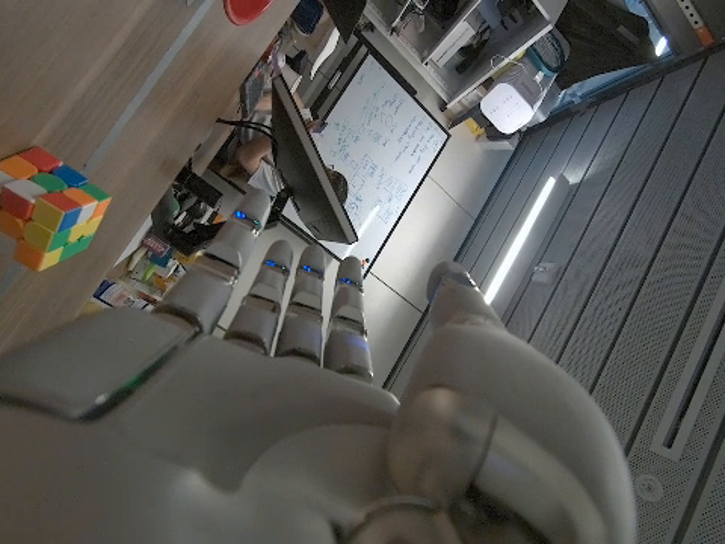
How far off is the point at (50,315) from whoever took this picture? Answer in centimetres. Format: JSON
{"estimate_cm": 46.4}
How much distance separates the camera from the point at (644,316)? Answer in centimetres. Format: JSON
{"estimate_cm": 134.1}
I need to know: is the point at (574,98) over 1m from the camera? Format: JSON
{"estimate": true}
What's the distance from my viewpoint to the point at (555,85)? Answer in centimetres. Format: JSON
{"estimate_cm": 229.9}
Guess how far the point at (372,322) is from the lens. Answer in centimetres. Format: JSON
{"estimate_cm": 258.8}
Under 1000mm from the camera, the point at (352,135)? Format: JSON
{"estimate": false}
